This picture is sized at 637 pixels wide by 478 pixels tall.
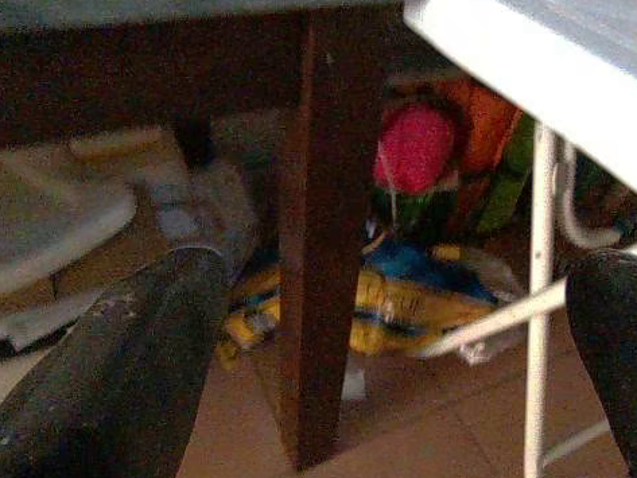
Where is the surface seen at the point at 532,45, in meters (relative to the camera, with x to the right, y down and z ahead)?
(0.109, -0.099, 0.271)

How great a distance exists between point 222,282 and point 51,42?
0.725ft

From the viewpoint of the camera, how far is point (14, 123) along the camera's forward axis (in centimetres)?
28.9

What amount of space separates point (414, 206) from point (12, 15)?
77.4 cm

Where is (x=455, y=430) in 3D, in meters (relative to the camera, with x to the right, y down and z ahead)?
(0.229, 0.319, 0.889)

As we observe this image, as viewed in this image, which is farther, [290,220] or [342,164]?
[290,220]

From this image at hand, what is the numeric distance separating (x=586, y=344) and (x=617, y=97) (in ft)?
0.603

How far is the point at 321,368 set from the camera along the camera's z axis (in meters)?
0.643

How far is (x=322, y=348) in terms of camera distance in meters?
0.609

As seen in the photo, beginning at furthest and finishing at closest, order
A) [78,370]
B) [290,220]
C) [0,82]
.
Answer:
[290,220] → [0,82] → [78,370]

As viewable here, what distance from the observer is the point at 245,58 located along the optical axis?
0.322 meters

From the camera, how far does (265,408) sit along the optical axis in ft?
2.882

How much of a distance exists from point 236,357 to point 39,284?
0.344 metres

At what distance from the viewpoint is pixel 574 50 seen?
0.826ft

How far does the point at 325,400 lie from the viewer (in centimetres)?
70.8

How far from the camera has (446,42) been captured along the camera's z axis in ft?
1.079

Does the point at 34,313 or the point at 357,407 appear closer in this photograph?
the point at 34,313

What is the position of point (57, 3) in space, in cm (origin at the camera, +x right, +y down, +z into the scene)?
(-11.4, -10.4, 25.3)

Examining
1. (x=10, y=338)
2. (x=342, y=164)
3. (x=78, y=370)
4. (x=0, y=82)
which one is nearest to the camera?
(x=78, y=370)

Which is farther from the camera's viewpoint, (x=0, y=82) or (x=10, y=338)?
(x=10, y=338)

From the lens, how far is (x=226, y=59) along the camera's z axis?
1.039ft

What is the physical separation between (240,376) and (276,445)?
134 millimetres

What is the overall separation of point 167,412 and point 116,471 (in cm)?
1.2
